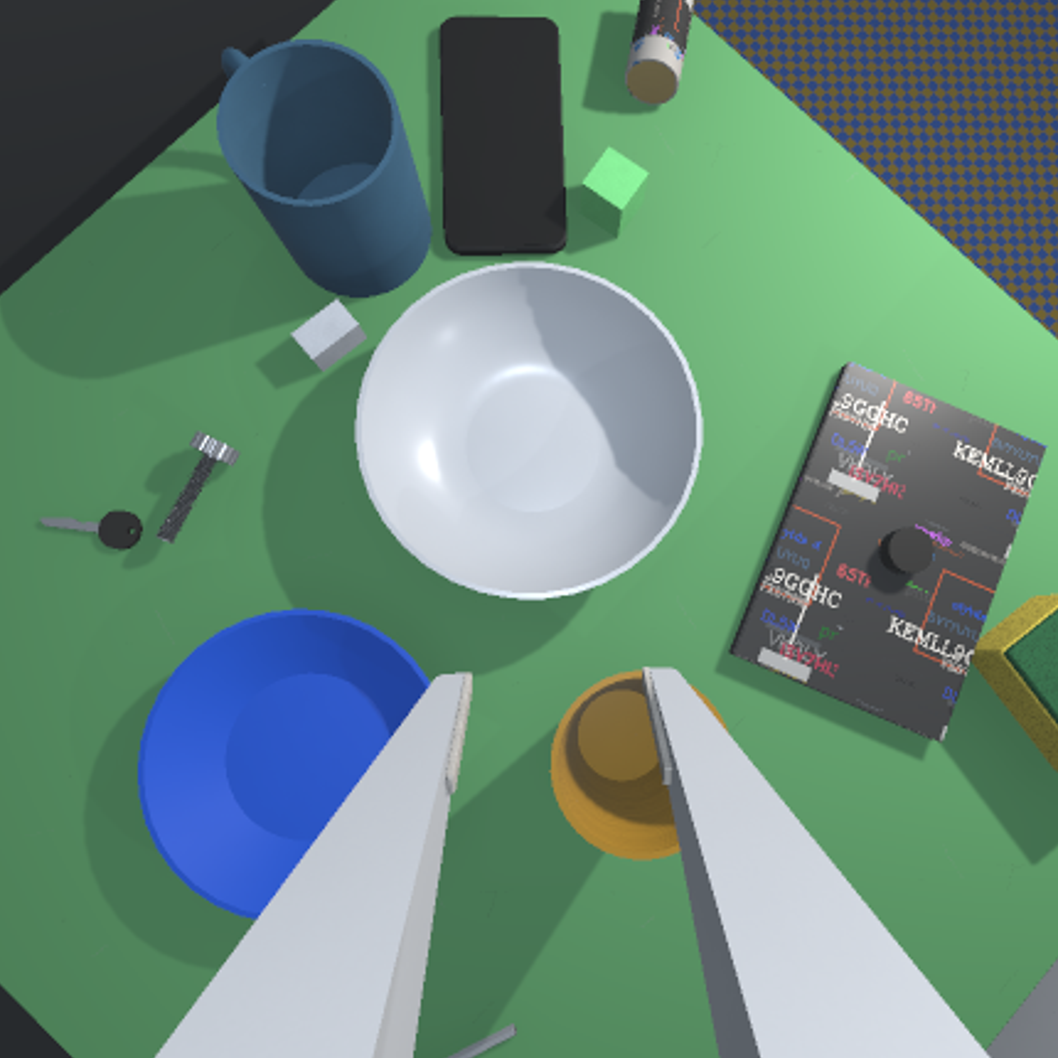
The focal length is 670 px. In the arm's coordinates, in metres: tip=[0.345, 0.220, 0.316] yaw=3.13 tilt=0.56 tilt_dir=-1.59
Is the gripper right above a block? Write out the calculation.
Block: pixel (330, 335)
Going straight down, the gripper lands at: (554, 652)
Gap right in the image ≈ -0.122 m
Gap up in the image ≈ 0.182 m
Image right, in the arm's axes = (cos(yaw), sin(yaw)) = (cos(3.13), sin(3.13)) = (-1.000, 0.012)
Image up, in the arm's axes = (-sin(yaw), cos(yaw)) = (-0.012, -1.000)
Move = gap right × image right + gap up × image up = -0.122 × (-1.000, 0.012) + 0.182 × (-0.012, -1.000) = (0.120, -0.183) m
Goal = tip + move = (0.345, 0.220) + (0.120, -0.183) = (0.465, 0.037) m
Length of the move = √(0.120² + (-0.183)²) = 0.219 m
Lined up (within 0.02 m)? 0.219 ≥ 0.02, so no
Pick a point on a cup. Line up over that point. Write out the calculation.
Cup: pixel (616, 771)
Going straight down, the gripper lands at: (554, 652)
Gap right in the image ≈ 0.034 m
Gap up in the image ≈ -0.067 m
Image right, in the arm's axes = (cos(yaw), sin(yaw)) = (cos(3.13), sin(3.13)) = (-1.000, 0.012)
Image up, in the arm's axes = (-sin(yaw), cos(yaw)) = (-0.012, -1.000)
Move = gap right × image right + gap up × image up = 0.034 × (-1.000, 0.012) + (-0.067) × (-0.012, -1.000) = (-0.033, 0.067) m
Goal = tip + move = (0.345, 0.220) + (-0.033, 0.067) = (0.312, 0.287) m
Length of the move = √((-0.033)² + 0.067²) = 0.075 m
Lined up before the move (within 0.02 m)? 0.075 ≥ 0.02, so no
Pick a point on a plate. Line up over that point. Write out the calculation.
Plate: pixel (266, 746)
Going straight down, the gripper lands at: (554, 652)
Gap right in the image ≈ -0.158 m
Gap up in the image ≈ -0.047 m
Image right, in the arm's axes = (cos(yaw), sin(yaw)) = (cos(3.13), sin(3.13)) = (-1.000, 0.012)
Image up, in the arm's axes = (-sin(yaw), cos(yaw)) = (-0.012, -1.000)
Move = gap right × image right + gap up × image up = -0.158 × (-1.000, 0.012) + (-0.047) × (-0.012, -1.000) = (0.159, 0.045) m
Goal = tip + move = (0.345, 0.220) + (0.159, 0.045) = (0.504, 0.265) m
Length of the move = √(0.159² + 0.045²) = 0.165 m
Lined up before the move (within 0.02 m)? 0.165 ≥ 0.02, so no
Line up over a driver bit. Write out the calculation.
Driver bit: pixel (463, 1056)
Going straight down, the gripper lands at: (554, 652)
Gap right in the image ≈ -0.053 m
Gap up in the image ≈ -0.212 m
Image right, in the arm's axes = (cos(yaw), sin(yaw)) = (cos(3.13), sin(3.13)) = (-1.000, 0.012)
Image up, in the arm's axes = (-sin(yaw), cos(yaw)) = (-0.012, -1.000)
Move = gap right × image right + gap up × image up = -0.053 × (-1.000, 0.012) + (-0.212) × (-0.012, -1.000) = (0.056, 0.211) m
Goal = tip + move = (0.345, 0.220) + (0.056, 0.211) = (0.401, 0.431) m
Length of the move = √(0.056² + 0.211²) = 0.218 m
Lined up before the move (within 0.02 m)? 0.218 ≥ 0.02, so no
